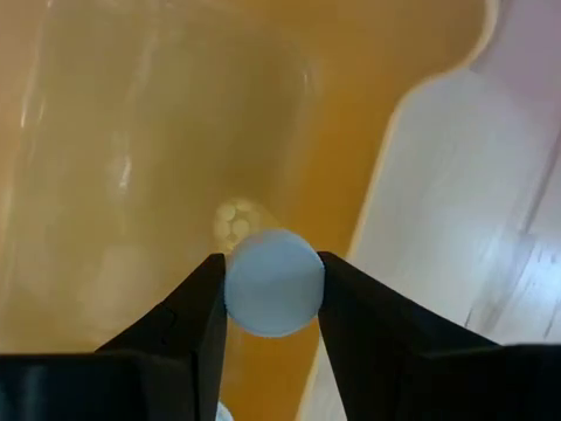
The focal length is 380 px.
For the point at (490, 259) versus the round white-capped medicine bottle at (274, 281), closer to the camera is the round white-capped medicine bottle at (274, 281).
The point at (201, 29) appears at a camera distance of 14.7 cm.
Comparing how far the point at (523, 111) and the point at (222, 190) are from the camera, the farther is the point at (523, 111).
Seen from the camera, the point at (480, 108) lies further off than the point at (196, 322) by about 12.7 cm.
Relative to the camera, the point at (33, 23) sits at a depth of 12.5 cm.
